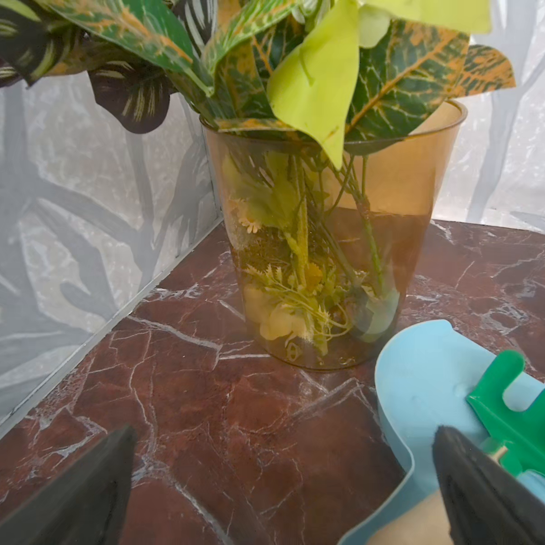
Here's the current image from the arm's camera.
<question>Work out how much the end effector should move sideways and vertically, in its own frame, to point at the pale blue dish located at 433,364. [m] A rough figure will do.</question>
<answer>0.12 m to the right, 0.08 m down</answer>
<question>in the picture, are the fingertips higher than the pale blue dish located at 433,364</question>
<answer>no</answer>
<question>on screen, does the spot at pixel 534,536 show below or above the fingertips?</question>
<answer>below</answer>
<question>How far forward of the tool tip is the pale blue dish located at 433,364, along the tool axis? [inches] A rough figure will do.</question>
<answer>5 in</answer>
